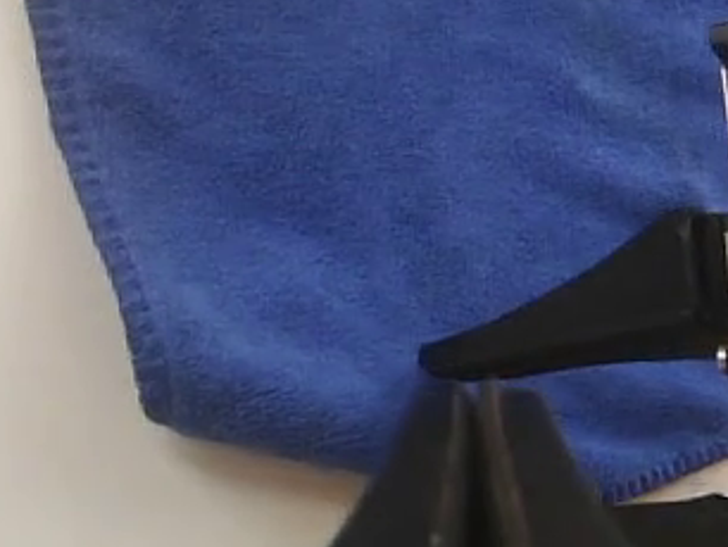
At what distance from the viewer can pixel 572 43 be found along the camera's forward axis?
312 millimetres

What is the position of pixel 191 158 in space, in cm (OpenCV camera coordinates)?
(-3.8, -2.5, 25.8)

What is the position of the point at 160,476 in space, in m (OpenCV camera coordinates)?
(-0.040, 0.040, 0.243)

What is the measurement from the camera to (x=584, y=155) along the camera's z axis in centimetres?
30.6

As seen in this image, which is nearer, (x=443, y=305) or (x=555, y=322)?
(x=555, y=322)

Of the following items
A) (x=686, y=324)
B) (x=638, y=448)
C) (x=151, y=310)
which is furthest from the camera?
(x=638, y=448)

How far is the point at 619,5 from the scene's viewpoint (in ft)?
1.059

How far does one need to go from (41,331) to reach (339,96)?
87 millimetres

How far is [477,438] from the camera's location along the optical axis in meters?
0.104

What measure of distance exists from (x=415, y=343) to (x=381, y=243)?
0.024 metres

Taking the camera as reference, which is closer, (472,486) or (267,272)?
(472,486)

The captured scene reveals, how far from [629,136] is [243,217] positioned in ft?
0.380

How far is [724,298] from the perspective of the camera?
0.623 ft

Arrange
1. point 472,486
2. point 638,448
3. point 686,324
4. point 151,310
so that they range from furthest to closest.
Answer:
point 638,448 > point 151,310 > point 686,324 > point 472,486

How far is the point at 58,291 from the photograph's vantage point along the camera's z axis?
0.241 m

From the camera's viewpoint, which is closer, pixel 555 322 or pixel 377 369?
pixel 555 322

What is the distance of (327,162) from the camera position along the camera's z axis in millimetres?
272

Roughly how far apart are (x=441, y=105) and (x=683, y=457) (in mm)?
111

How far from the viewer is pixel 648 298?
0.193 m

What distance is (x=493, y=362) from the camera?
0.205 metres

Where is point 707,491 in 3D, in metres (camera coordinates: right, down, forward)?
(0.090, 0.057, 0.308)

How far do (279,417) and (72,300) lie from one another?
49 millimetres
